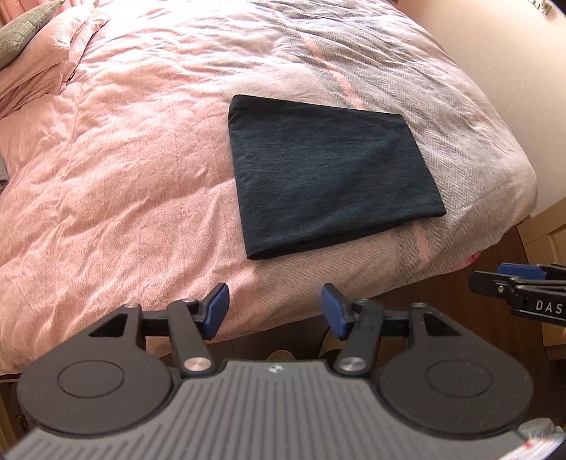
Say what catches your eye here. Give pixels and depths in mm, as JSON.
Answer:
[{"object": "dark pants", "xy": [328, 176], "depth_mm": 390}, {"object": "bed", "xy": [105, 184], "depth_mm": 390}]

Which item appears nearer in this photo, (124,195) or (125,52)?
(124,195)

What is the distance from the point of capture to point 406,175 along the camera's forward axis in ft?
1.315

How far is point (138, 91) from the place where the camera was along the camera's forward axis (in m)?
0.492

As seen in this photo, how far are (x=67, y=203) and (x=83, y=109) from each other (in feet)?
0.932

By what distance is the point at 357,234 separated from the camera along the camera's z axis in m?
0.367

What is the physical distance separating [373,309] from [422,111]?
0.560 metres

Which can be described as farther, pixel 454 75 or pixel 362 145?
pixel 454 75

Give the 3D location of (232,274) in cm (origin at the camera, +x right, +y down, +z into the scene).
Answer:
(-6.3, 7.2, 34.8)

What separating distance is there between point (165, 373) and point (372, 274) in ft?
1.175

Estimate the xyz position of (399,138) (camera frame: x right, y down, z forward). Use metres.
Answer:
(0.224, -0.151, 0.427)

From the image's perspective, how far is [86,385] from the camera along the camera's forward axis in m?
0.041

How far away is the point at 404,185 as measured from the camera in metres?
0.393

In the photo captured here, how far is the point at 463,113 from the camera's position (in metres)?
0.505

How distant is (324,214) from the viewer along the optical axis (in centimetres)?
36.9

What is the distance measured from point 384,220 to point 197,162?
314mm

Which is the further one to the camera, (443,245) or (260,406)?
(443,245)

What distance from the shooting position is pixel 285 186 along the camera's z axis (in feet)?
1.260
